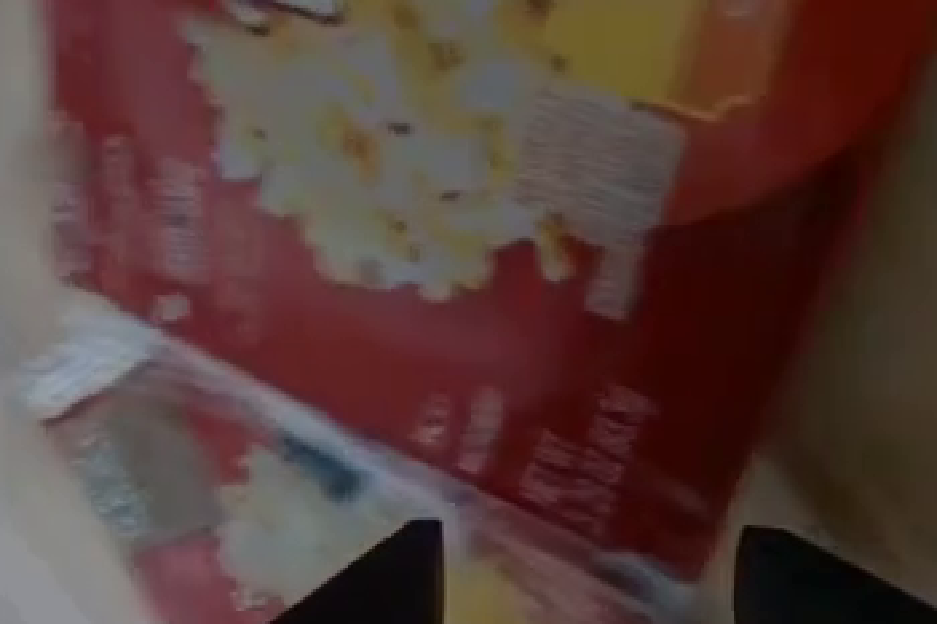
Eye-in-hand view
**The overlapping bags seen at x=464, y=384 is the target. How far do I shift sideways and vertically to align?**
Left by 1.7 centimeters and up by 2.5 centimeters

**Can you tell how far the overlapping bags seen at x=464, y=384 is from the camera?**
9.9 centimeters

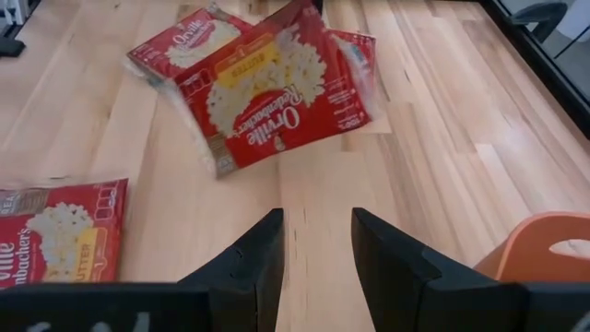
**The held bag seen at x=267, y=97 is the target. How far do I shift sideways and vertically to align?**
Left by 3.2 centimeters and up by 2.4 centimeters

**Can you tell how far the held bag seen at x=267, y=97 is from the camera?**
24.7 centimeters

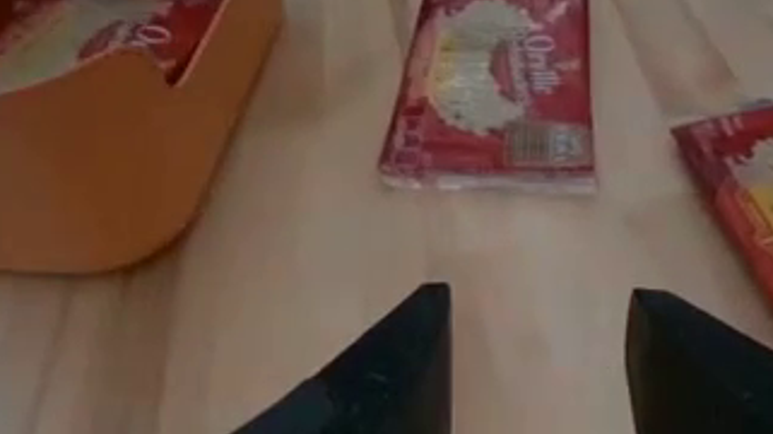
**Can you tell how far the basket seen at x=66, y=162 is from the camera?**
28.8 centimeters

